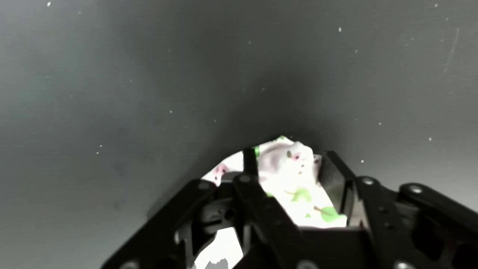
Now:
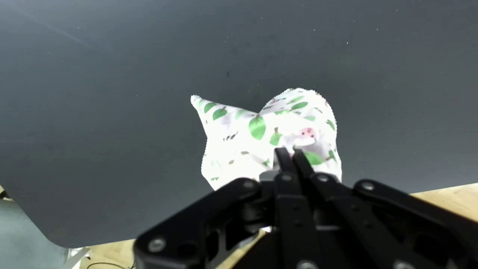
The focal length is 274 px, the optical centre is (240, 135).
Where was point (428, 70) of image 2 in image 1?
out of view
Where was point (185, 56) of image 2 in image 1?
[18, 177]
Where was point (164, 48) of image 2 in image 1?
out of view
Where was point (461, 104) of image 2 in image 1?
out of view
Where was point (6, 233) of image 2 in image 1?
out of view
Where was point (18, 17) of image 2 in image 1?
out of view
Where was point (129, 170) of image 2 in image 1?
out of view
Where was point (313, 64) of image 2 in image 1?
hidden
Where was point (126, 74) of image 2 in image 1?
out of view
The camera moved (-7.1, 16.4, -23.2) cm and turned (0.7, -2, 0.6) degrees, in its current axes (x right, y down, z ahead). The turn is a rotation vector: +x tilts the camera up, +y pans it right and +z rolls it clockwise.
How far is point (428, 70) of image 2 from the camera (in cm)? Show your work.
In image 1: out of view, so can't triangulate
Estimated depth ≈ 44.5 cm
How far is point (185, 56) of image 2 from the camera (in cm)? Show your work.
In image 1: (18, 177)
Lens distortion: small
Without the rotation = (18, 177) rotated by (-0.7, 2, -0.6) degrees = (33, 181)
Shift in x = 33 - 185 = -152 px
Pixels from centre = 33 - 240 = -207 px
Depth = (focal length * move right - pixels from centre * move ahead) / shift = (274 * (-7.1) - (-207) * (-23.2)) / (-152) = (-1945.4 - 4802.4) / (-152) = -6747.8 / (-152) = 44.4 cm
